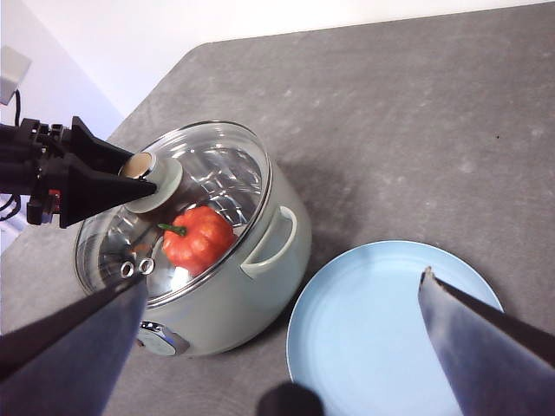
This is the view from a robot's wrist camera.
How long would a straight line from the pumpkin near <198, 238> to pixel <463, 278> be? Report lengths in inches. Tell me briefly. 10.6 in
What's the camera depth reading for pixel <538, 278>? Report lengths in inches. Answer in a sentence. It's roughly 14.1 in from the lens.
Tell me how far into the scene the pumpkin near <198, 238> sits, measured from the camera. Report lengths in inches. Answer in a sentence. I'd estimate 16.6 in.
